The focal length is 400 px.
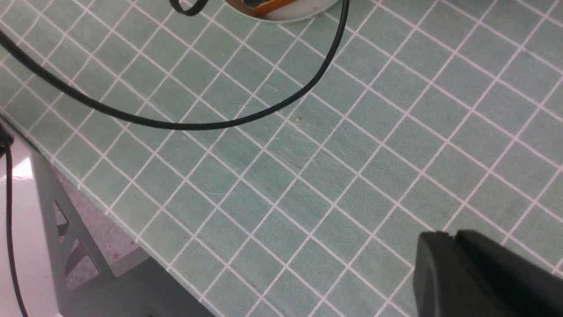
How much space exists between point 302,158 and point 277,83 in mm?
90

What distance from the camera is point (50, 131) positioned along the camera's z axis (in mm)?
485

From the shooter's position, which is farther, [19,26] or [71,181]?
[19,26]

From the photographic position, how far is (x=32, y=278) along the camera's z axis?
1.664 feet

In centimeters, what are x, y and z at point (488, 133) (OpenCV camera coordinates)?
(19.7, -3.3, 40.0)

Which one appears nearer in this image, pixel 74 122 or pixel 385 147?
pixel 385 147

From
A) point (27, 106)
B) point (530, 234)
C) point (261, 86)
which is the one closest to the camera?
point (530, 234)

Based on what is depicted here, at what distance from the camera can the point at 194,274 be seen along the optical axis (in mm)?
427

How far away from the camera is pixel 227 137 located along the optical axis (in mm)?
445

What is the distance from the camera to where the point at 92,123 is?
477 millimetres

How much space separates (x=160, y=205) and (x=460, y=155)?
0.323 m

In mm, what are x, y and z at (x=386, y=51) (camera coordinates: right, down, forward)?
(104, -123, 430)

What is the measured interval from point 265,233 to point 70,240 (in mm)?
318

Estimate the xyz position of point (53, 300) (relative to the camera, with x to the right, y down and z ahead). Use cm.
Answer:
(-30.6, 17.5, 51.7)

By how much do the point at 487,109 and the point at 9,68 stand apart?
57.0 centimetres

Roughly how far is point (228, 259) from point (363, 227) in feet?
0.477

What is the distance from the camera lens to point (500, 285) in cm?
8.8

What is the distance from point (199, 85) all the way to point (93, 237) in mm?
299

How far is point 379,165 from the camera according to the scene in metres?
0.412

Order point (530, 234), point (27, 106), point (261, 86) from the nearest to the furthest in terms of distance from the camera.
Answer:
point (530, 234) → point (261, 86) → point (27, 106)

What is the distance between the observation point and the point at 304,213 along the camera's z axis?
41.8 centimetres

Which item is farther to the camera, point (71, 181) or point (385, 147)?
point (71, 181)

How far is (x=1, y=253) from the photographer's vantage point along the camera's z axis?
49.1 cm
